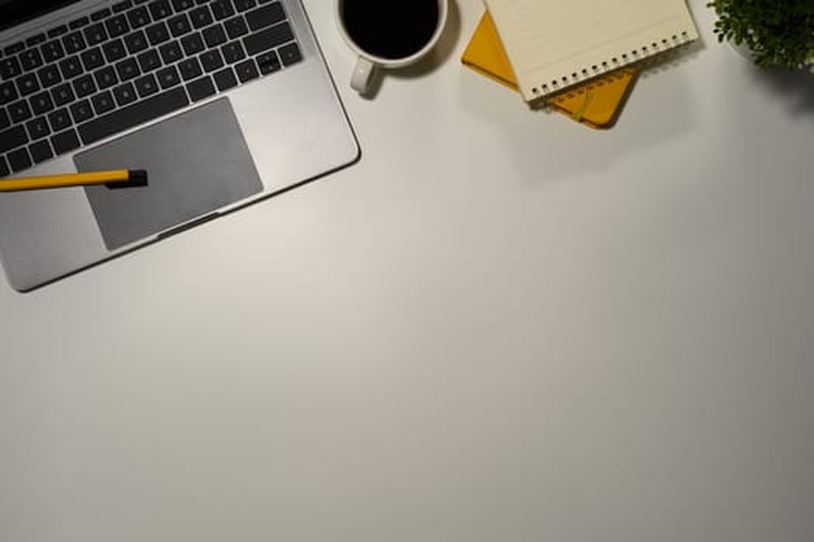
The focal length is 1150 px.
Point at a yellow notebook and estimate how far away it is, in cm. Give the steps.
Location: (571, 102)
Edges: (467, 45), (620, 107)
Span in the image = sqrt((620 - 467)^2 + (107 - 45)^2) = 165 px
Physical span: about 13.3 cm
Distance from the camera = focal length * physical span / span in the image = 1150 * 13.3 / 165 = 92.7 cm
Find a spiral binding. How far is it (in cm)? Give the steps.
Location: (611, 65)
Edges: (534, 93), (689, 36)
Span in the image = sqrt((689 - 534)^2 + (93 - 36)^2) = 165 px
Physical span: about 13.0 cm
Distance from the camera = focal length * physical span / span in the image = 1150 * 13.0 / 165 = 90.6 cm
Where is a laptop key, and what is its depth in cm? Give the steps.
Location: (134, 115)
Edges: (81, 135), (185, 95)
Span in the image = sqrt((185 - 81)^2 + (135 - 95)^2) = 111 px
Physical span: about 9.2 cm
Distance from the camera = focal length * physical span / span in the image = 1150 * 9.2 / 111 = 95.3 cm
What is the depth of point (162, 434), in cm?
96.8
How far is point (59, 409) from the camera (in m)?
0.975
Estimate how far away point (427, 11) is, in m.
0.905
